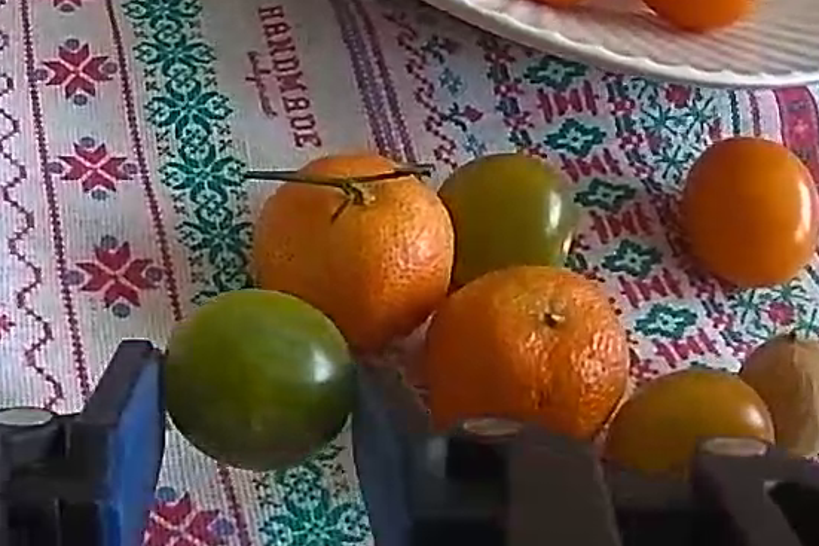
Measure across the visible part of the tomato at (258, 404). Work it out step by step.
Real span ~ 2.5 cm
Edges: (255, 470), (265, 290)
Apparent span = sqrt((265 - 255)**2 + (470 - 290)**2) = 180 px
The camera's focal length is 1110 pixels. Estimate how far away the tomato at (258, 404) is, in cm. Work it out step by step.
Distance = focal length * real span / apparent span = 1110 * 2.5 / 180 = 15.4 cm
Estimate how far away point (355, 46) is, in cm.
26.8
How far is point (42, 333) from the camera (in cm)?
20.3
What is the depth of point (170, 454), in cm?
19.1
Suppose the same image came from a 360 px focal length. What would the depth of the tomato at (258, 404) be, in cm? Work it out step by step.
Distance = focal length * real span / apparent span = 360 * 2.5 / 180 = 5.0 cm
